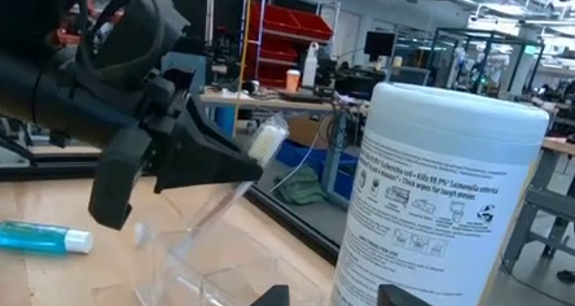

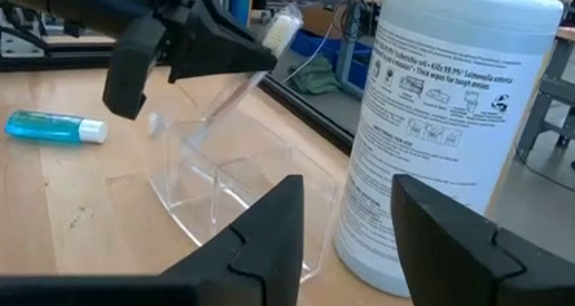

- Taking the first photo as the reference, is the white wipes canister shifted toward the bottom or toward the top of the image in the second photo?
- Toward the top
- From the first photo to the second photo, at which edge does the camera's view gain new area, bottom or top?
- Bottom
